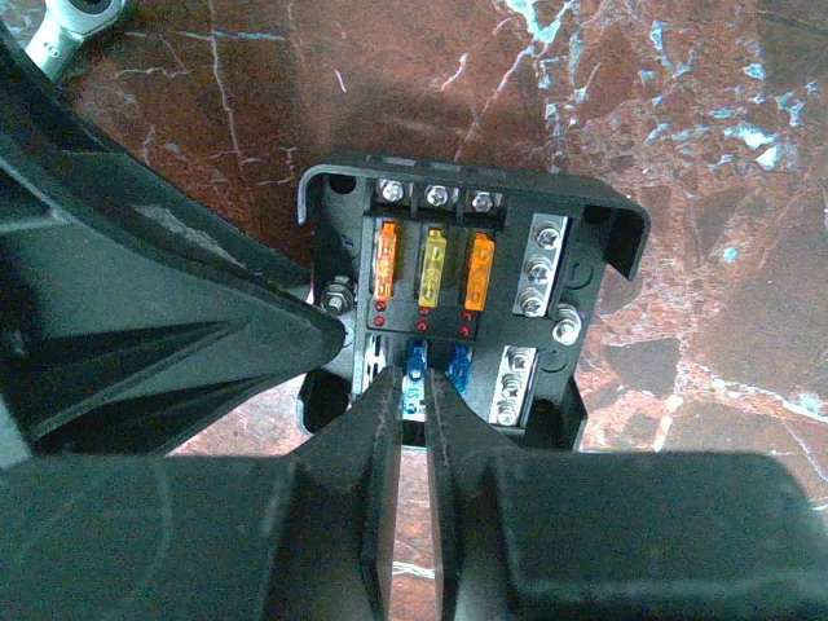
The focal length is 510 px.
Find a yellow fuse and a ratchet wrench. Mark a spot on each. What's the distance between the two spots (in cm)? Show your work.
Yellow fuse: pixel (435, 245), depth ≈ 13.0 cm
Ratchet wrench: pixel (75, 25), depth ≈ 13.1 cm
Offset in the image plane ≈ 11.0 cm
Depth offset = 13.1 − 13.0 = 0.1 cm
Total distance = √(offset in the image plane² + depth offset²) = √(11.0² + 0.1²) = 11.0 cm
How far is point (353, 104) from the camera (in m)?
0.145
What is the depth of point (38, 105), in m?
0.103
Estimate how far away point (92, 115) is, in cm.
14.9
